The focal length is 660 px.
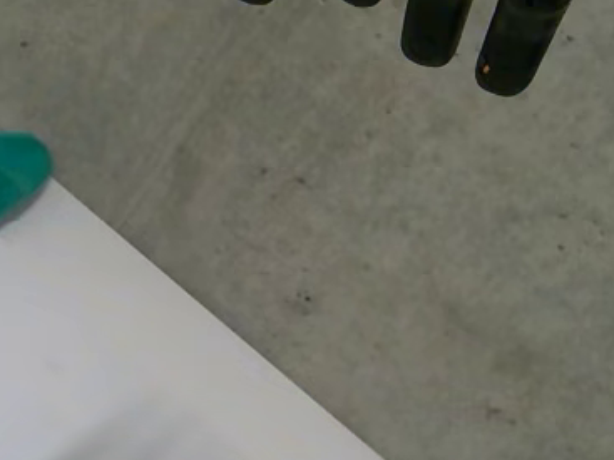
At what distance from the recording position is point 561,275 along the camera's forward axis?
0.611m

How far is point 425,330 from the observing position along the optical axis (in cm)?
64.3

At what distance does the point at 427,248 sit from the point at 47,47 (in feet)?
1.504

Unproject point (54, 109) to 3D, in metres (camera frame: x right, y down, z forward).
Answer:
(-0.281, -0.134, 0.709)

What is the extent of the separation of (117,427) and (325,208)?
306mm

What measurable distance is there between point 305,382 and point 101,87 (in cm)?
37.9

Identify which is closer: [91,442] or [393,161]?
[91,442]

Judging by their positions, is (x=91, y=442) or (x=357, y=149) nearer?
(x=91, y=442)

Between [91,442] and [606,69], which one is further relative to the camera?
[606,69]

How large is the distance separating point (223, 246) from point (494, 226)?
263 millimetres

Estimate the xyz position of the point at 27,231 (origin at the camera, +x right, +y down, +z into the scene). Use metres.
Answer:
(-0.254, 0.001, 0.575)

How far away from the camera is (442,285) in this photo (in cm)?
63.6

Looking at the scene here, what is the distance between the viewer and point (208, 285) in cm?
68.9

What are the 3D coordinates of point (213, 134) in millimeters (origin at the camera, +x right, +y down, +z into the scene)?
(-96, -97, 671)

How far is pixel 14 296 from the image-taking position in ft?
1.568

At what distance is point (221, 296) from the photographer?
0.687 metres

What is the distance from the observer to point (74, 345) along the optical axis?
1.562ft

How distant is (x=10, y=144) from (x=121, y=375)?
33.1 centimetres

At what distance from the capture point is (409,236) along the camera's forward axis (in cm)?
63.8

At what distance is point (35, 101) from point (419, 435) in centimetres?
54.1

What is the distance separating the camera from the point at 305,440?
1.935ft
